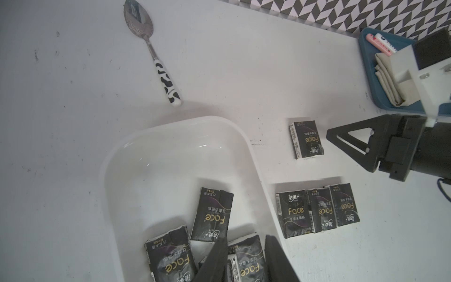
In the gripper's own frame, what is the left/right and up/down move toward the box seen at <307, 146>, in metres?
right: 0.14 metres, down: 0.04 metres

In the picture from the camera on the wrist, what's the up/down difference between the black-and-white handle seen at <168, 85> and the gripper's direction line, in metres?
up: 0.05 metres

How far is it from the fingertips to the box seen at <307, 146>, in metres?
around 0.24 metres

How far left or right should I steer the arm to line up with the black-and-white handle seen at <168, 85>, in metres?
left: 0.11 metres

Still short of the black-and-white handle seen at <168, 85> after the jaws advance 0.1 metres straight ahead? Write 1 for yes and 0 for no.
1

